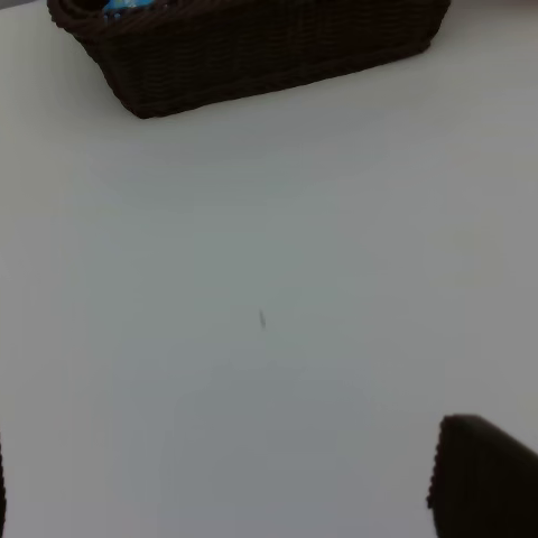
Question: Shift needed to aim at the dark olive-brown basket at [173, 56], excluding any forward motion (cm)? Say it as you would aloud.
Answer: two centimetres to the left; three centimetres up

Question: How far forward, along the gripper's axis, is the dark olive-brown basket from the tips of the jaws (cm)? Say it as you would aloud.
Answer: thirty-seven centimetres

